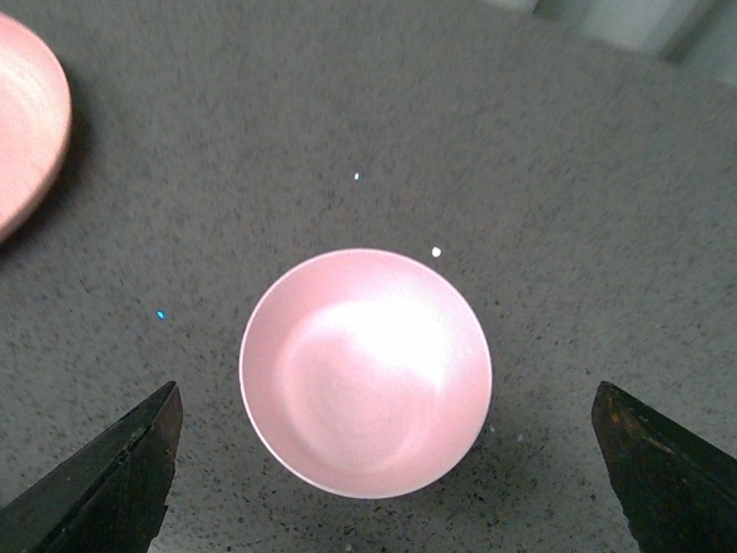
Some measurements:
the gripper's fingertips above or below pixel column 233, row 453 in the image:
above
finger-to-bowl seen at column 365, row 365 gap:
17.9cm
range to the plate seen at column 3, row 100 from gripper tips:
36.6cm
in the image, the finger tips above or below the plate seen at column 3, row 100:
below
